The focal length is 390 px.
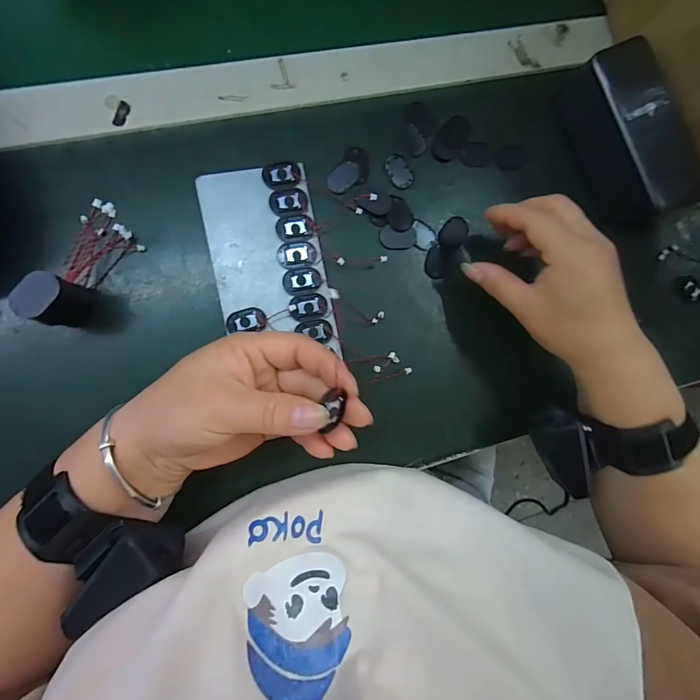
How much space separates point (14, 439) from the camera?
0.28 m

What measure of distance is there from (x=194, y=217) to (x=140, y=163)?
5.3 cm

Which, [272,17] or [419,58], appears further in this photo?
[272,17]

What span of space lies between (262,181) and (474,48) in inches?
8.50

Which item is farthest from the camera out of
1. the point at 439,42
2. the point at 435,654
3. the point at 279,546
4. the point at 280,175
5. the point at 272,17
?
the point at 272,17

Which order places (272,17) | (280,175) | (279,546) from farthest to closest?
(272,17)
(280,175)
(279,546)

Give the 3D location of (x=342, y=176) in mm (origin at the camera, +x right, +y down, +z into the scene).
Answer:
(-6, -135, 304)

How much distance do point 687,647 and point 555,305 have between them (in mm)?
183

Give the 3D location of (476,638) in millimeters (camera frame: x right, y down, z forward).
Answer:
(61, 139, 192)

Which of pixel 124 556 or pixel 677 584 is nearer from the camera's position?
pixel 124 556

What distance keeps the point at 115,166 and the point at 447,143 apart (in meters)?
0.25

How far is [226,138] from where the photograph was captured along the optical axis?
0.29 meters

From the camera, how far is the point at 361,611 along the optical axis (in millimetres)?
209

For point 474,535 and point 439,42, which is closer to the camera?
point 474,535

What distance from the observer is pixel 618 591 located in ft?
0.70

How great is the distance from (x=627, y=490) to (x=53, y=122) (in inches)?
18.80

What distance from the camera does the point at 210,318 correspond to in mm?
287

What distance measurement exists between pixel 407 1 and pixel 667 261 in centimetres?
34.8

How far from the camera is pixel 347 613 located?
0.21 meters

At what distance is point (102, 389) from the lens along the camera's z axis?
29.5cm

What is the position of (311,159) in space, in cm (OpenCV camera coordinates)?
(-2.9, -14.5, 29.8)

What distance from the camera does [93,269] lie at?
274 millimetres

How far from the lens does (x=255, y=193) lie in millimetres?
289
